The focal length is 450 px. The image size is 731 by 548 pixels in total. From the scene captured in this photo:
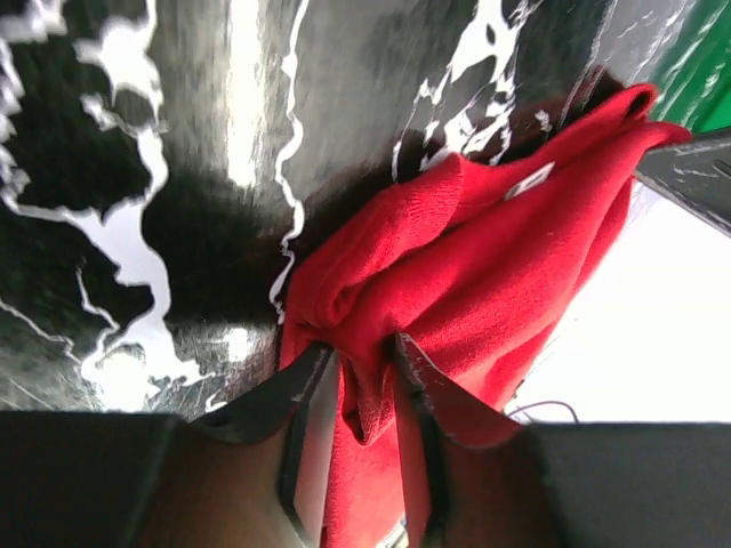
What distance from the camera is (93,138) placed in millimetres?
68

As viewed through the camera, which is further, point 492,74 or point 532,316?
point 532,316

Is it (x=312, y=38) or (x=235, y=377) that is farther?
(x=235, y=377)

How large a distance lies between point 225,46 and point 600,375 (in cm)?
97.3

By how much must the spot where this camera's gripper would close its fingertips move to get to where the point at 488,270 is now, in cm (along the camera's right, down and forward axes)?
(4.4, -2.2, 0.5)

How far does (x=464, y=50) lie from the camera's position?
0.117 metres

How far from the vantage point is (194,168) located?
8.4cm

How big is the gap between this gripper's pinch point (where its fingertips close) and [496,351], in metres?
0.048

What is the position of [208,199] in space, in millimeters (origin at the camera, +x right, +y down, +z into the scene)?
(-32, -16, 91)

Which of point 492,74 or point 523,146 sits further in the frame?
point 523,146

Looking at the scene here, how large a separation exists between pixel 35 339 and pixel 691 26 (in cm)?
31.6

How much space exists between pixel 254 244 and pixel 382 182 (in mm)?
43

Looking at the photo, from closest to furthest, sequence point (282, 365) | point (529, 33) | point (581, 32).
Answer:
point (282, 365) → point (529, 33) → point (581, 32)

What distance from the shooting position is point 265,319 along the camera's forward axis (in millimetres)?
131

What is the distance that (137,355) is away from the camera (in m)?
0.104

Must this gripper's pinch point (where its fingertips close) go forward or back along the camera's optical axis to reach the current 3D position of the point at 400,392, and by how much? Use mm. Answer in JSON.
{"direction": "back", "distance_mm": 35}

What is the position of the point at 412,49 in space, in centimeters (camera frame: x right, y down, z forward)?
(1.1, -5.4, 10.4)

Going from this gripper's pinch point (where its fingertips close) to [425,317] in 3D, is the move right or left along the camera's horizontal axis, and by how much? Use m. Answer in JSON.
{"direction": "right", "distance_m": 0.020}

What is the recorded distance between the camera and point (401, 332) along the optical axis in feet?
0.433

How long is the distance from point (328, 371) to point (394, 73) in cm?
7.5

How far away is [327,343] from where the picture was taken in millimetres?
127

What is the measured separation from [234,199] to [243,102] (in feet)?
0.069

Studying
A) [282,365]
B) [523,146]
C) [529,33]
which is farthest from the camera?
[523,146]

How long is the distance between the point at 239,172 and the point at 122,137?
24 millimetres

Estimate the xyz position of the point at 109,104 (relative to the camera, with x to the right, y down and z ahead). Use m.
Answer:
(-0.039, -0.026, 0.067)

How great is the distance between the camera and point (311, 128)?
0.098 metres

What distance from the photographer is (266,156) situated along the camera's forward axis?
94mm
